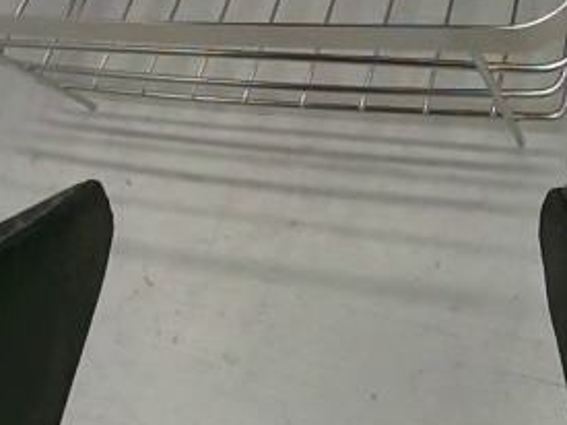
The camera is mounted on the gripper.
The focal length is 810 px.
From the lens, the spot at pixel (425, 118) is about 36.7 centimetres away.
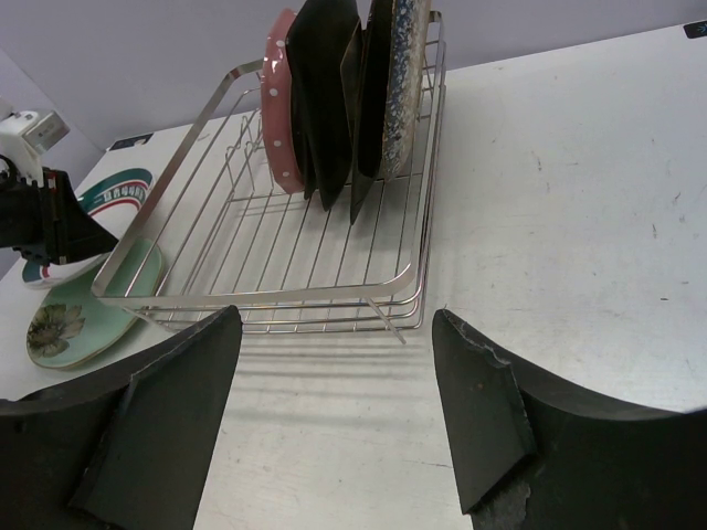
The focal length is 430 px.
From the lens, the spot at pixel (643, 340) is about 31.5 centimetres away.
